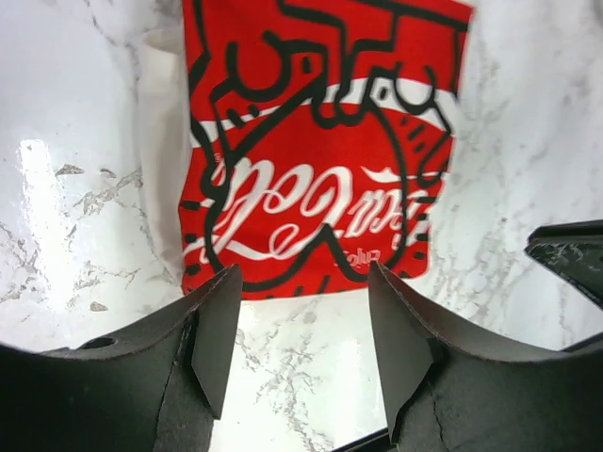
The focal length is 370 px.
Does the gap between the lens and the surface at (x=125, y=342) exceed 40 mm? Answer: Yes
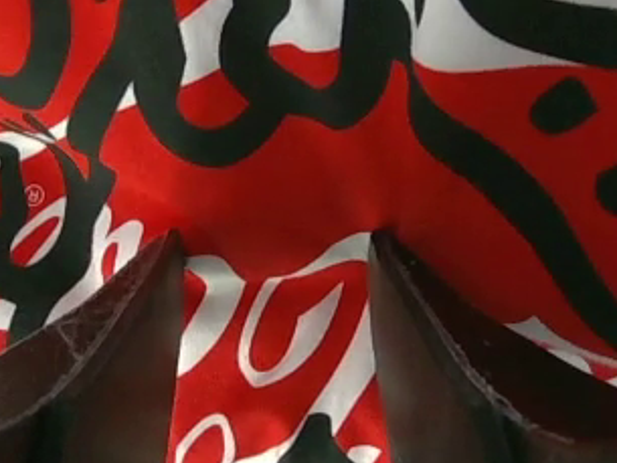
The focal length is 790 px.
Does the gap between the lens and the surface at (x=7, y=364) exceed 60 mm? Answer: Yes
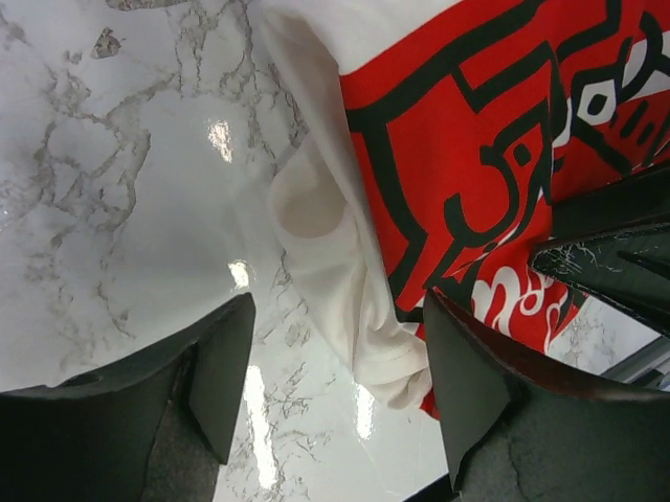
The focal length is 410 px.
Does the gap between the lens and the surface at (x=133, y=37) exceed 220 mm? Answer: No
